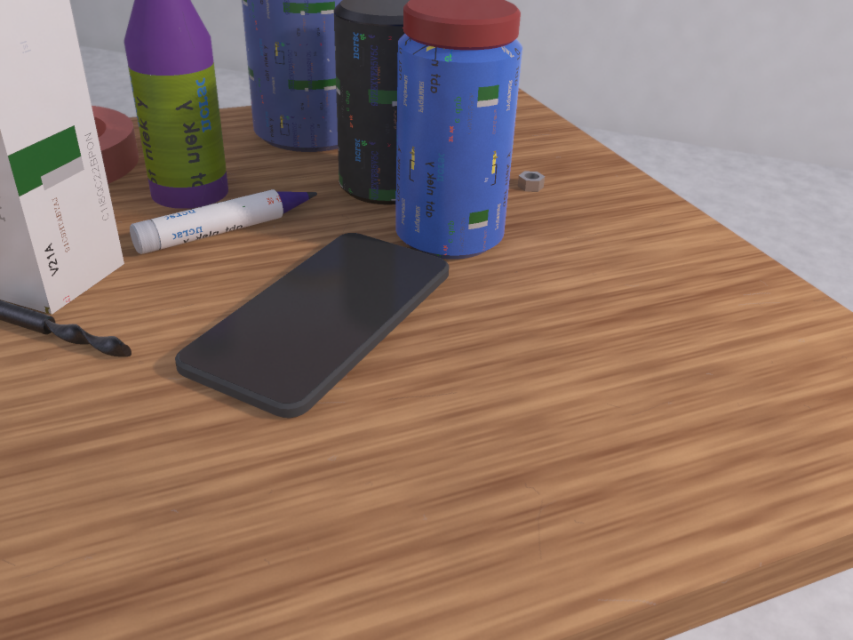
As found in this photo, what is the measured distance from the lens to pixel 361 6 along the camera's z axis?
1.586 ft

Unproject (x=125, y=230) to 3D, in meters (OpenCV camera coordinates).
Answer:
(-0.186, -0.055, 0.494)

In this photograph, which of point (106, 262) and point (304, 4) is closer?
point (106, 262)

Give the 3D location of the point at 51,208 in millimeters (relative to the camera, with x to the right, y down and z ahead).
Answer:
(-187, -56, 398)

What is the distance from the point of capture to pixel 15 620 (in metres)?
0.267

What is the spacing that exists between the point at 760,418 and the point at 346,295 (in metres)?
0.213

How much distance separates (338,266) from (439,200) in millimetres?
68

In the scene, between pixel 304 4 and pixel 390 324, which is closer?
pixel 390 324

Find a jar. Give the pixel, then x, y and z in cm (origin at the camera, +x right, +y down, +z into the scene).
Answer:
[456,124], at (1.6, -10.4, 42.5)

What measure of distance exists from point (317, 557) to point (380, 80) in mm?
302

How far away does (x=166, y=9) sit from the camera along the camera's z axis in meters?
0.461

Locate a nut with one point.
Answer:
(530, 181)

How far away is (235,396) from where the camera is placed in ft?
1.188

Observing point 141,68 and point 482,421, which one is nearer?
point 482,421

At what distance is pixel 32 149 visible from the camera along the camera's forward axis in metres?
0.378

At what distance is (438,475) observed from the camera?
33.0 cm

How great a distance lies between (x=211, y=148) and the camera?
51.1cm

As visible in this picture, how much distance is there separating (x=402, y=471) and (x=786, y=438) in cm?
17.2

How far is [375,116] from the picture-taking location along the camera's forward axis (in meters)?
0.498
